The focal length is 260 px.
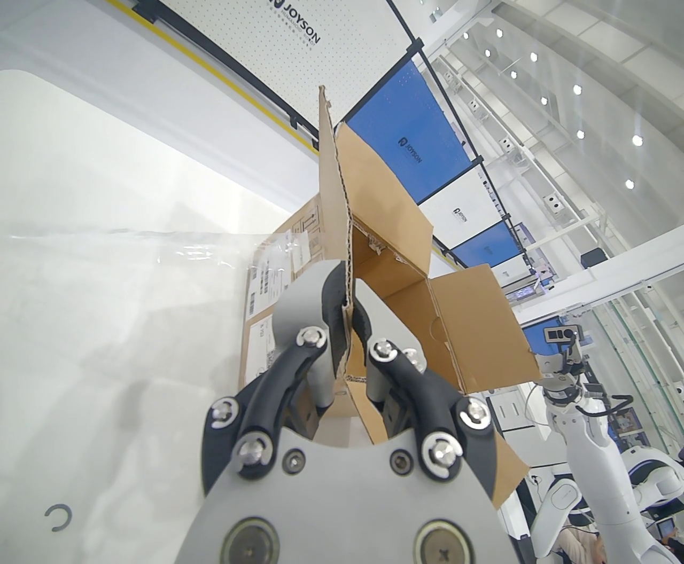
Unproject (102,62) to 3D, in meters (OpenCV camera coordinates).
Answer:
(-1.170, -1.045, 1.074)

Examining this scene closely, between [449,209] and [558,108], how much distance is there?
15.827 ft

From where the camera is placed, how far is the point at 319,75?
1.893 m

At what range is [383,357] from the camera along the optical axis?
8.7 centimetres

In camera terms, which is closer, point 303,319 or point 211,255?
point 303,319

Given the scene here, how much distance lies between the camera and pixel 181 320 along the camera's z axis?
29.5 cm

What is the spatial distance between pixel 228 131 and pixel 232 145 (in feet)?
0.376

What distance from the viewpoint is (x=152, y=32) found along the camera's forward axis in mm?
1405

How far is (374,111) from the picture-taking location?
2.169m

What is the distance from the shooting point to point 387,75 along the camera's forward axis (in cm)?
195.1

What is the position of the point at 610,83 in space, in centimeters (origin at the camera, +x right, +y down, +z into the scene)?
(471.2, -360.3, 395.9)

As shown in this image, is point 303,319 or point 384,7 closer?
point 303,319

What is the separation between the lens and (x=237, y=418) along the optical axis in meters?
0.072

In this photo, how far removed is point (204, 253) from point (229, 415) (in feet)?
1.111

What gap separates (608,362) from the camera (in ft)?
15.745

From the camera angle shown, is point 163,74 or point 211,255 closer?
point 211,255

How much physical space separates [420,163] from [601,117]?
479.7 centimetres

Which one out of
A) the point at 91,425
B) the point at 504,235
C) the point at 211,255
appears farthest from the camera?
the point at 504,235

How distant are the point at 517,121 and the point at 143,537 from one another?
26.789ft

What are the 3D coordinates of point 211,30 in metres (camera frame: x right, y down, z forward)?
(-0.923, -1.690, 1.578)

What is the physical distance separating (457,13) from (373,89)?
5450mm

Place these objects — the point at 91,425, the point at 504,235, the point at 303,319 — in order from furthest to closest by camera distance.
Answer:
1. the point at 504,235
2. the point at 91,425
3. the point at 303,319

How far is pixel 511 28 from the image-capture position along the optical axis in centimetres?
495.8
